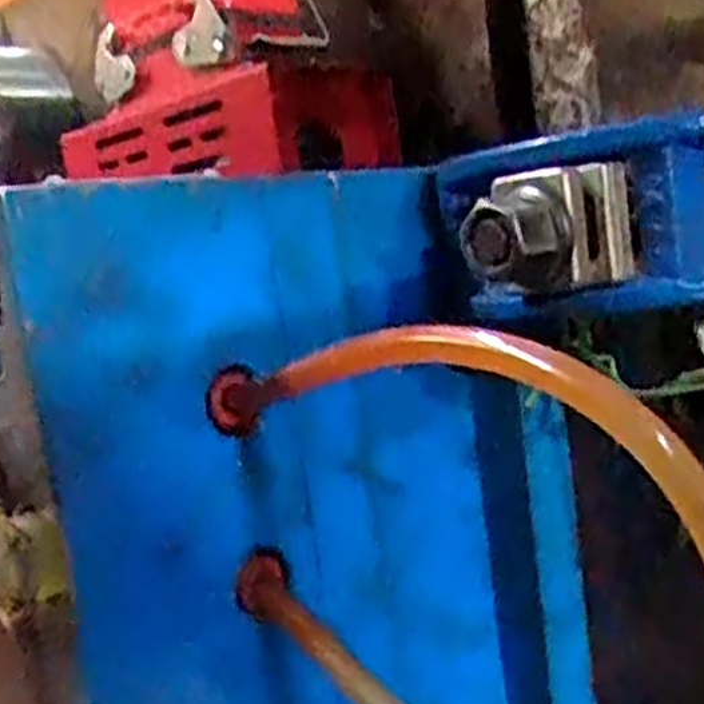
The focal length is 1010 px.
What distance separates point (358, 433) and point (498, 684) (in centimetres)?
13.1

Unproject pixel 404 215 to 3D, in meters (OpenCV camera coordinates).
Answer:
(0.020, -0.052, 0.384)

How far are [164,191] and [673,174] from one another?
6.30 inches

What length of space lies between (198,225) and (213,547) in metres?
0.104

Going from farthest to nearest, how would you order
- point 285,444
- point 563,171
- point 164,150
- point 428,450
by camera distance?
point 164,150, point 428,450, point 285,444, point 563,171

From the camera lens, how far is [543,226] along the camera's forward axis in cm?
31.1

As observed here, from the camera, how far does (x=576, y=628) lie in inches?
16.46

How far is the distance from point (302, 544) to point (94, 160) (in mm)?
222

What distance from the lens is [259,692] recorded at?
346 mm

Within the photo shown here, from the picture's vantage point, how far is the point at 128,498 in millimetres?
316

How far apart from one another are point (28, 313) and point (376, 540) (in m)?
0.151

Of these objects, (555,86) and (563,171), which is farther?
(555,86)

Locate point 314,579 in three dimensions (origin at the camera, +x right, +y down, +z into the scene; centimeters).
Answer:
(-1.3, 8.1, 35.7)

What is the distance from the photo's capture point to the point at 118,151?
1.525 ft

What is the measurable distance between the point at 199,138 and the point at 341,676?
226mm

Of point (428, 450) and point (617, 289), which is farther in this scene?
point (428, 450)

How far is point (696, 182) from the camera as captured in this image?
0.317 meters

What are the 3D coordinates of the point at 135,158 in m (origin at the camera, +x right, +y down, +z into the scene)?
(-0.094, -0.084, 0.456)

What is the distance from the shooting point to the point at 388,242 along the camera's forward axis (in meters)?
0.378

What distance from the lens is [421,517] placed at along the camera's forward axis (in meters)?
0.391

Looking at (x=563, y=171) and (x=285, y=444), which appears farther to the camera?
(x=285, y=444)

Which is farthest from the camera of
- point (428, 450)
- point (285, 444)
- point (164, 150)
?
point (164, 150)

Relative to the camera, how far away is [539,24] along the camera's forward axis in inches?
15.51
